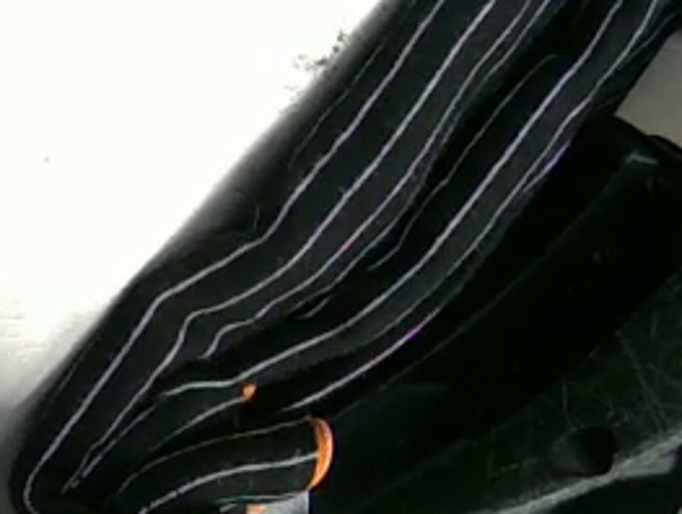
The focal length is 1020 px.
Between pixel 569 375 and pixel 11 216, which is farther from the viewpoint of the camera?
pixel 569 375

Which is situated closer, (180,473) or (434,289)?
(180,473)

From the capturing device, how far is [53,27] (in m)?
0.08

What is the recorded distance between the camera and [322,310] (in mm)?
144

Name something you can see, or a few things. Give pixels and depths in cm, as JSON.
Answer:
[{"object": "striped fabric", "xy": [382, 149], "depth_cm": 14.1}]

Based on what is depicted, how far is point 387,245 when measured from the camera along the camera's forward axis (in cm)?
15.0

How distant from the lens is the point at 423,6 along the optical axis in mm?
142

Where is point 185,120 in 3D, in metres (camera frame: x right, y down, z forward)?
(-0.017, -0.014, 0.110)

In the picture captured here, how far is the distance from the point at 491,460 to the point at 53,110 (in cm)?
9.7

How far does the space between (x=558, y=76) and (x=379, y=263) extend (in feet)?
0.13

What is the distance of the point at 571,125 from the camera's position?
0.16 meters

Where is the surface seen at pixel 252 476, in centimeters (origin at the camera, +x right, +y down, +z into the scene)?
(-1.1, 2.9, 13.2)

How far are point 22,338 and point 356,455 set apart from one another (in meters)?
0.07

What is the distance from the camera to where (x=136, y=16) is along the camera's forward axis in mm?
92

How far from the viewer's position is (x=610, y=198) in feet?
0.58

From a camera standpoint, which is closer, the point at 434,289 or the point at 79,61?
the point at 79,61

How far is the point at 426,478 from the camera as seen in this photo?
0.16 m

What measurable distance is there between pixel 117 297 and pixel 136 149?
0.91 inches
